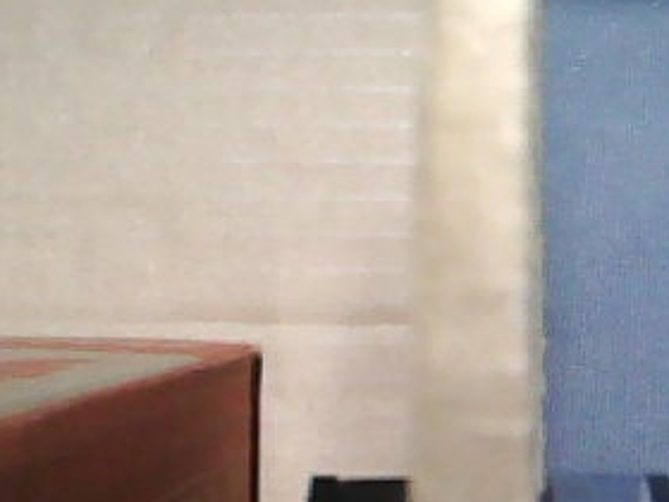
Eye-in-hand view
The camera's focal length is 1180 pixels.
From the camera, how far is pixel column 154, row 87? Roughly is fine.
27 cm.
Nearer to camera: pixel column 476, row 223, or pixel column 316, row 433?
Pixel column 476, row 223.
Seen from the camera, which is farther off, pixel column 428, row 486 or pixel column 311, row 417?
Pixel column 311, row 417.
